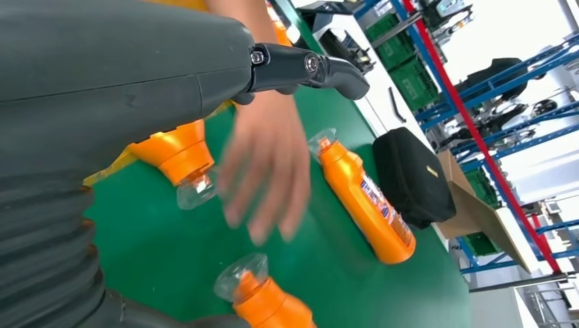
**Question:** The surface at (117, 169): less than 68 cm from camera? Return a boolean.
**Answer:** True

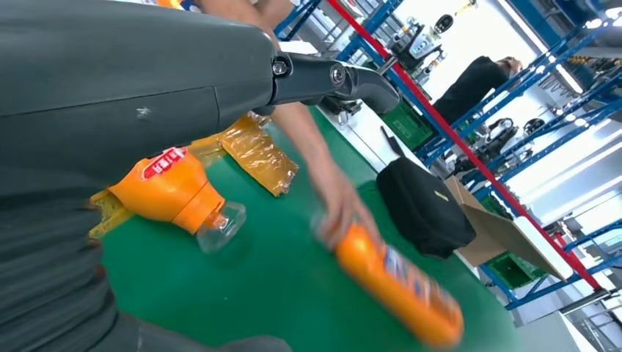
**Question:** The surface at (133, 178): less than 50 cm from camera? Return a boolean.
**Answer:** True

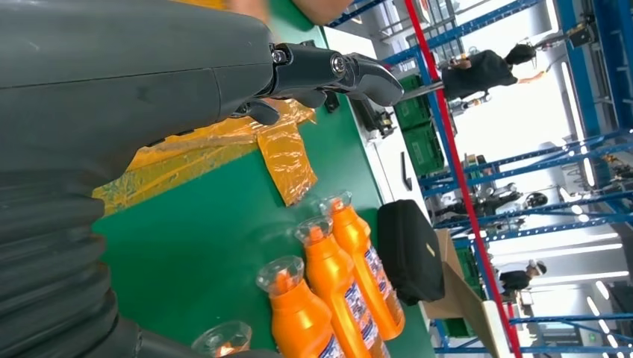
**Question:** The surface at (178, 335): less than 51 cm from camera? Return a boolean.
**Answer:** True

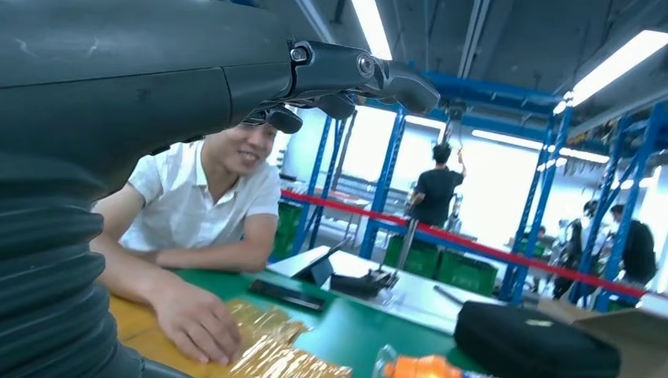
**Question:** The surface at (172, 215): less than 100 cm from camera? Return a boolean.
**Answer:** True

